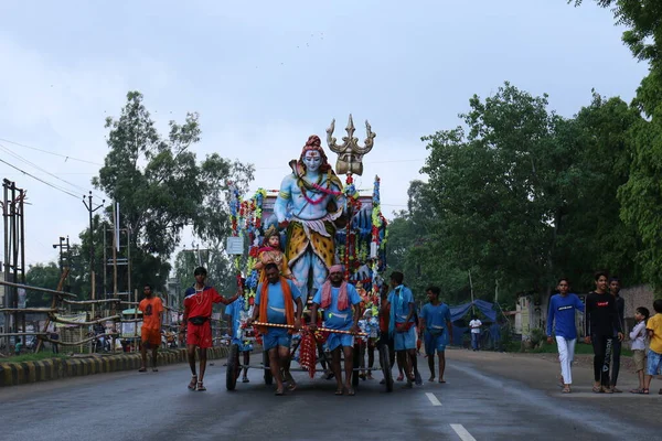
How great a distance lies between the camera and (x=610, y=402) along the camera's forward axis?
13.5 m

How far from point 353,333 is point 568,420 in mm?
3656

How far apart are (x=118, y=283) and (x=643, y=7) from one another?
56700 millimetres

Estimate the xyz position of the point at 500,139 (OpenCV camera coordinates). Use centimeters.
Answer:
(776, -372, 4581)

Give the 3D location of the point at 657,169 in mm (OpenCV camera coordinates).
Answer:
(9690, -1525, 29703)

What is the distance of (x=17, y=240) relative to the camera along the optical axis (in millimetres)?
43906

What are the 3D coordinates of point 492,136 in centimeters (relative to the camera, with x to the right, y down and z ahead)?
(748, -391, 4625)

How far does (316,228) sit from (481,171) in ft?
105

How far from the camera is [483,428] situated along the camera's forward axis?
9.89 meters

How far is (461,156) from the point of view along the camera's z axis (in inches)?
1821

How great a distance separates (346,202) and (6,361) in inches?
306

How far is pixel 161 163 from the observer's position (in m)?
64.3

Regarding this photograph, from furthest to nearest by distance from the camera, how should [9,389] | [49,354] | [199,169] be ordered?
[199,169]
[49,354]
[9,389]

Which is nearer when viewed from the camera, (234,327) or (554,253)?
(234,327)

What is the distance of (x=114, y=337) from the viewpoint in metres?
25.7

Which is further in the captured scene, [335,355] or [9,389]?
[9,389]

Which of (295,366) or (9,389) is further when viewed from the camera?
(295,366)

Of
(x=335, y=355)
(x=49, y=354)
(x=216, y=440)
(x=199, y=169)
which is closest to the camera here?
(x=216, y=440)

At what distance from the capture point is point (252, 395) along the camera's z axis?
1377 centimetres

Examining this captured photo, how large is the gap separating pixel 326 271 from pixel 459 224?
31.8 m

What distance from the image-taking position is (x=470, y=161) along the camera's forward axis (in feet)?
151

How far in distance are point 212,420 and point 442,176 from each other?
3762cm

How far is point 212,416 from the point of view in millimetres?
10898
